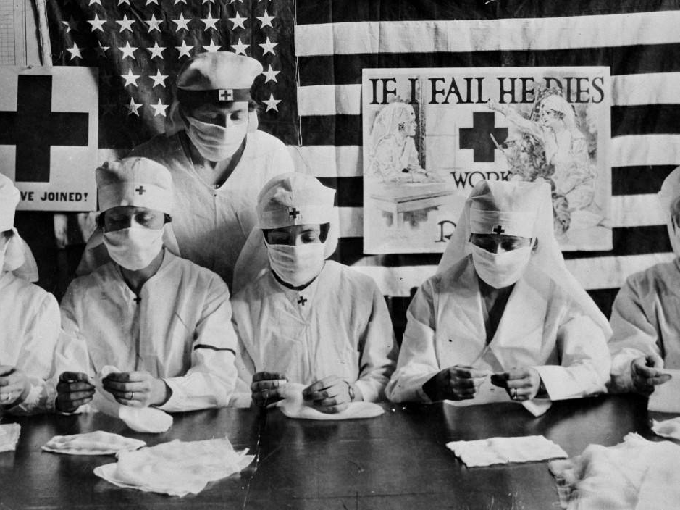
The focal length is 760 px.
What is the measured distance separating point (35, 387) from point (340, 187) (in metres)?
1.40

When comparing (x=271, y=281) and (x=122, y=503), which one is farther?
(x=271, y=281)

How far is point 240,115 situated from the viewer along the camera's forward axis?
303cm

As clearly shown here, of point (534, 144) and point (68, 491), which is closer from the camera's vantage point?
point (68, 491)

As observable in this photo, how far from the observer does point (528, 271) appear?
2984mm

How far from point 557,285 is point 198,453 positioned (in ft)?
4.92

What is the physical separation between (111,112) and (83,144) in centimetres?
17

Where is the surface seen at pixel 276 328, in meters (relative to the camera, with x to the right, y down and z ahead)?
(-0.25, 0.29, 3.01)

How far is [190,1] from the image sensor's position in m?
3.03

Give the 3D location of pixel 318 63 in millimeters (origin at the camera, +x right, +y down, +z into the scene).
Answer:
(-83, -765, 3042)

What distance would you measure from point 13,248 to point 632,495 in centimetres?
238

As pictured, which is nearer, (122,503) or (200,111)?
(122,503)

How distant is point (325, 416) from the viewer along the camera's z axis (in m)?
2.83

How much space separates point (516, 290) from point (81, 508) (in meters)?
1.74

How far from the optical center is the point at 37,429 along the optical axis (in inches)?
109

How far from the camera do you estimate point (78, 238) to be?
9.97 ft

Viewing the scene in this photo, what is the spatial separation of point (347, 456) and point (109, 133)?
1.58 meters

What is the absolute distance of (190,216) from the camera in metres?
3.06

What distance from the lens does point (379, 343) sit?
3.01m

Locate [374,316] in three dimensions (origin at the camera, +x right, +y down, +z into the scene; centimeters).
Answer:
(14, 25, 303)

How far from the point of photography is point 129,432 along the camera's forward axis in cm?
278
